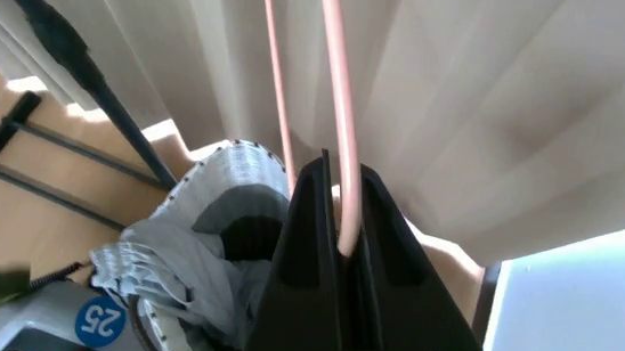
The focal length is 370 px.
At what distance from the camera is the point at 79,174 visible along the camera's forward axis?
1.056 meters

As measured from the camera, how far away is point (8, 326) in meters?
0.672

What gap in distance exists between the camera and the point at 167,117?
1.032m

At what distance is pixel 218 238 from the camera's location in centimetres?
77.9

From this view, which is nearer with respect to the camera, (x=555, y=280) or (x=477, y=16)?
(x=477, y=16)

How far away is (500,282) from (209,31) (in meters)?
0.893

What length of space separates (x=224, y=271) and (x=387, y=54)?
47.8 centimetres

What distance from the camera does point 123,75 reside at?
2.845ft

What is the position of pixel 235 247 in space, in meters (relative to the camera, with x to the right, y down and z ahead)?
(-0.191, 0.181, 0.919)

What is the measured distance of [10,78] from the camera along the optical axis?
3.465 feet

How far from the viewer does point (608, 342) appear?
0.598m

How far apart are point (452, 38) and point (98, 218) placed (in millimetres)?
982

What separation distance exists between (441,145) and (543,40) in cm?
29.4

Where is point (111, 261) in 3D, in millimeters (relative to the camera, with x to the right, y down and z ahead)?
(-268, 115, 487)

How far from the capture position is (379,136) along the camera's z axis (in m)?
0.760

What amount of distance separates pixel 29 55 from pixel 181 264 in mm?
794

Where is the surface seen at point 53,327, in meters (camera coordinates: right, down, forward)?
(-0.484, 0.284, 0.672)

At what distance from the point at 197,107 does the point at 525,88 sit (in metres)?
0.707

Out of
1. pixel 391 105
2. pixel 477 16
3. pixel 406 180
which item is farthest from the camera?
pixel 406 180

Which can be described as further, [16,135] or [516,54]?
[16,135]

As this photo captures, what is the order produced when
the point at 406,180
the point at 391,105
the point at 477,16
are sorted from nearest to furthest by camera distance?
1. the point at 477,16
2. the point at 391,105
3. the point at 406,180

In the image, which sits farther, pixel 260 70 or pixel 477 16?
pixel 260 70

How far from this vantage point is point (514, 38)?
0.461 meters
